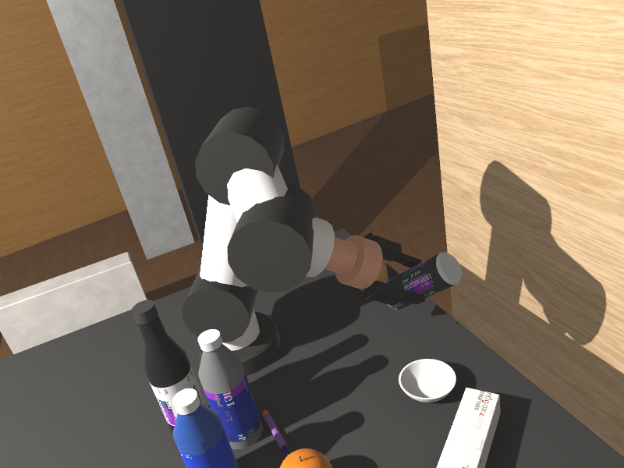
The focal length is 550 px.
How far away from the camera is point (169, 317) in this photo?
43.80 inches

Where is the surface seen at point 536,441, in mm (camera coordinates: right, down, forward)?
(287, 265, 704)

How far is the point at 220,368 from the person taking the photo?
2.373 ft

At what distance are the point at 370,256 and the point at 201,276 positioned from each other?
28.0cm

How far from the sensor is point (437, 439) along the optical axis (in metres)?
0.734

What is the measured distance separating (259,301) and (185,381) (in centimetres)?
35.0

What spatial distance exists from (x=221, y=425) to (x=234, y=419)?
0.075 m

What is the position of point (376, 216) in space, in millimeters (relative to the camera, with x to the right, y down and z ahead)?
(326, -89, 2789)

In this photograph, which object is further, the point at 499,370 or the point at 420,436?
the point at 499,370

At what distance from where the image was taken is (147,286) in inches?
102.59

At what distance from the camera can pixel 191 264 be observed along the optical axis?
2.718 m

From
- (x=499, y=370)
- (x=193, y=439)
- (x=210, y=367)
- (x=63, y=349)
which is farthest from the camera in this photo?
(x=63, y=349)

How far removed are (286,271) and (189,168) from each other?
1362 mm

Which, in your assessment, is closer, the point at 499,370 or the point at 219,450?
the point at 219,450

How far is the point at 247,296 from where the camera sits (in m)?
0.878

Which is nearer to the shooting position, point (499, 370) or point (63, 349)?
point (499, 370)

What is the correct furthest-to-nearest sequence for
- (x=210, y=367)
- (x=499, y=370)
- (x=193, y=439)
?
(x=499, y=370) > (x=210, y=367) > (x=193, y=439)

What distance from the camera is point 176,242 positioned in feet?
9.419

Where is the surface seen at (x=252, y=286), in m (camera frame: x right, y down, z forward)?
(-0.078, 0.069, 0.723)

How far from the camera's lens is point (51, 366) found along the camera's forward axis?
1040mm

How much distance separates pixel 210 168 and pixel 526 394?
0.541 m

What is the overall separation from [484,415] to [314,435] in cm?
23.6

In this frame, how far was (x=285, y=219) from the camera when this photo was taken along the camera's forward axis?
0.684 m
